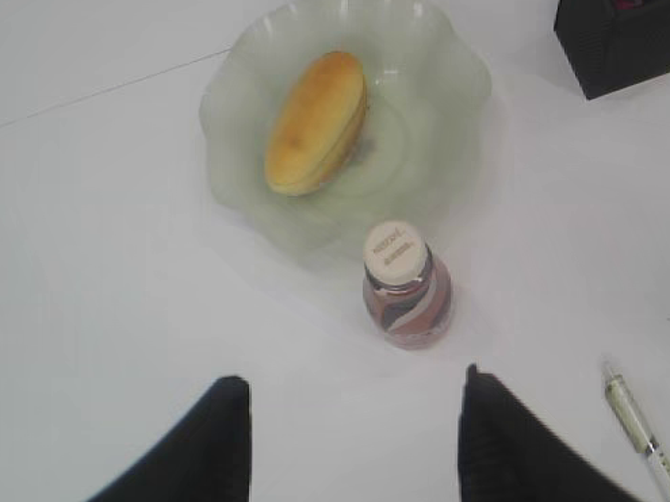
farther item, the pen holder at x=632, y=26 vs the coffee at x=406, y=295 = the pen holder
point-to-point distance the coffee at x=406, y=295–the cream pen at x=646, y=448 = 20 centimetres
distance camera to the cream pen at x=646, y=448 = 43 centimetres
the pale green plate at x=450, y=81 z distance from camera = 50 centimetres
